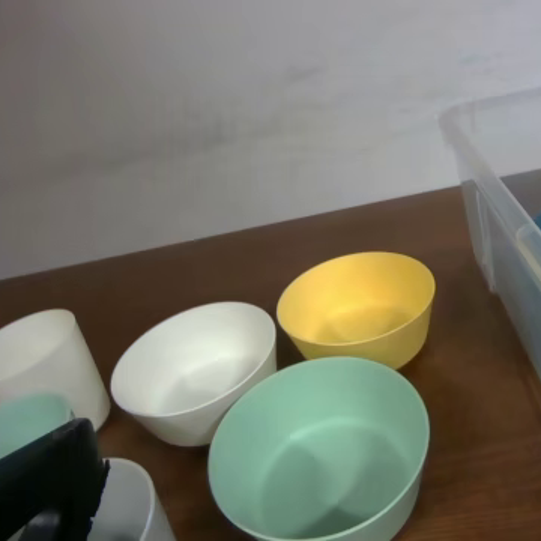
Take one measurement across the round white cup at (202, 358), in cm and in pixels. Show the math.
Physical span ≈ 11.5 cm
Endpoints: (143, 423), (251, 305)
Span in pixels = √((251 - 143)² + (423 - 305)²) = 160 px
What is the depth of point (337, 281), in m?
0.416
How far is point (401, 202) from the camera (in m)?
0.608
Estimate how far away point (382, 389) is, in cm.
29.2
